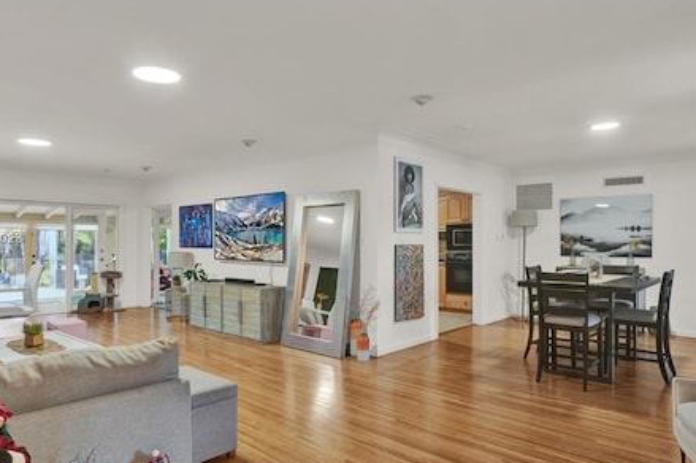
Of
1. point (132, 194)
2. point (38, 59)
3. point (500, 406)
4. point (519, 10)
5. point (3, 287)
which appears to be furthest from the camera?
point (132, 194)

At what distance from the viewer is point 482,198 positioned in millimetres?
7025

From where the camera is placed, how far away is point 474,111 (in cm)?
420

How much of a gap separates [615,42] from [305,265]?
4071 mm

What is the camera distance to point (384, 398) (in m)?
3.78

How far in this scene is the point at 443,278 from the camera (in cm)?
855

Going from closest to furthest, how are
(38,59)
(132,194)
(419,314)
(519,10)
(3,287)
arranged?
(519,10) < (38,59) < (419,314) < (3,287) < (132,194)

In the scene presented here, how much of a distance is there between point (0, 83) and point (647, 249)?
752cm

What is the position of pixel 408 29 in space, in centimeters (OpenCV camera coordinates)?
(32, -109, 253)

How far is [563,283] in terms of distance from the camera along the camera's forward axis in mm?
4299

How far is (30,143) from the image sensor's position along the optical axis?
17.3ft

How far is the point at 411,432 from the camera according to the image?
3108 millimetres

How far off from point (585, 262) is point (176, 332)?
5423 millimetres

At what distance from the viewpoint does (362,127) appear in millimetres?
4703

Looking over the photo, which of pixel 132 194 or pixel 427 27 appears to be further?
pixel 132 194

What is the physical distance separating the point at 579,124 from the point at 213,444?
4.33m

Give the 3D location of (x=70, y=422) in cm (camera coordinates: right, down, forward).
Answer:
(-111, 76, 178)

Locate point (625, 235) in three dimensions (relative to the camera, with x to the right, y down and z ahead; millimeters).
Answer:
(3903, 60, 6720)

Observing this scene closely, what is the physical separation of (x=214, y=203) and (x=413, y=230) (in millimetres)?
3462

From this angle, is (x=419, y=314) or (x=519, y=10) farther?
(x=419, y=314)

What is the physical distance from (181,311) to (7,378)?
19.6 ft

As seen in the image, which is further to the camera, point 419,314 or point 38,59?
point 419,314

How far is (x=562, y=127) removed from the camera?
4801mm
